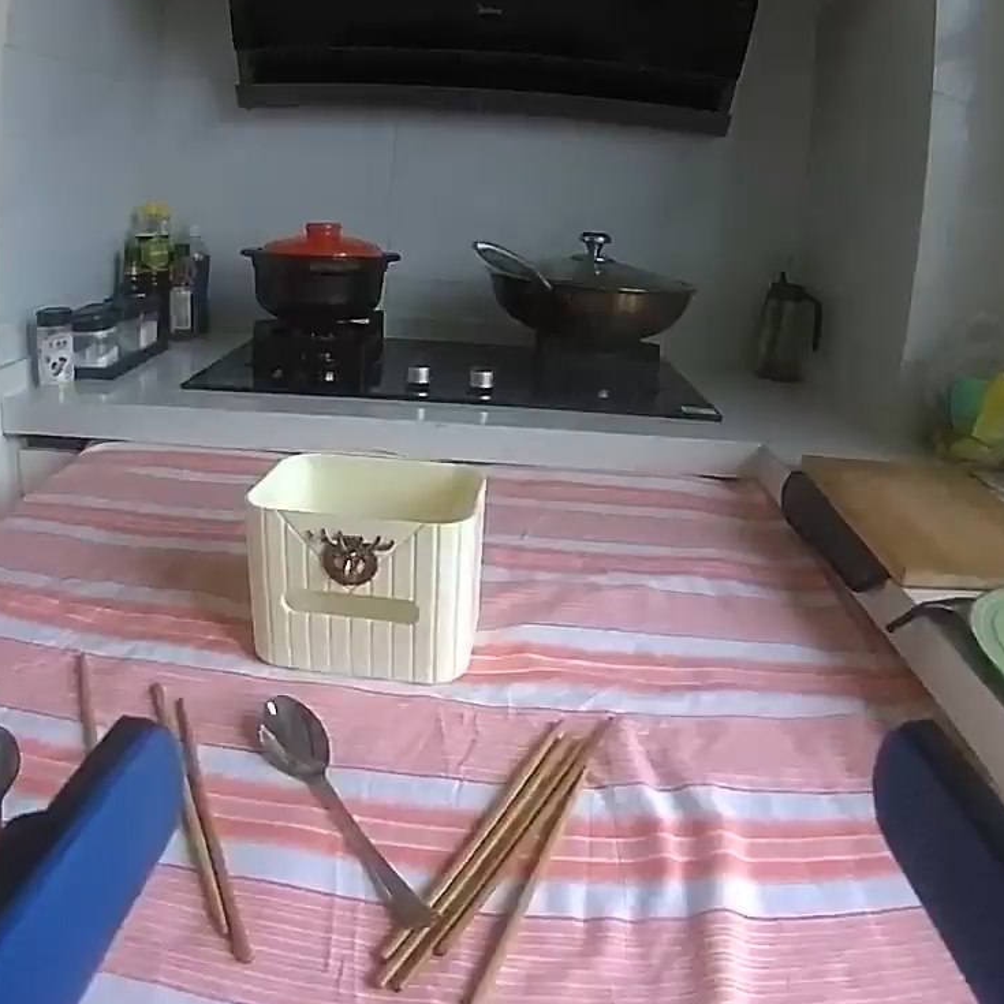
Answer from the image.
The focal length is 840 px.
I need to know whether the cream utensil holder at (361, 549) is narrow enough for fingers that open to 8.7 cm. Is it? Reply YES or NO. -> NO.
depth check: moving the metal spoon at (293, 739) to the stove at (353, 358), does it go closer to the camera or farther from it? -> Farther.
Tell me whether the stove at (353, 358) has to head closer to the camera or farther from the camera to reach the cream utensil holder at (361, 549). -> Closer.
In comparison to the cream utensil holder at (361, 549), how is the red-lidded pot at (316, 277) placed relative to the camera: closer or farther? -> Farther.
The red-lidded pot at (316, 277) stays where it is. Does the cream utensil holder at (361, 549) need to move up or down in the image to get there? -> Up.
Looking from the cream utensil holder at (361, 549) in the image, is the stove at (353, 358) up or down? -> Up.
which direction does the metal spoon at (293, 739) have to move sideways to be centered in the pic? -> Right.
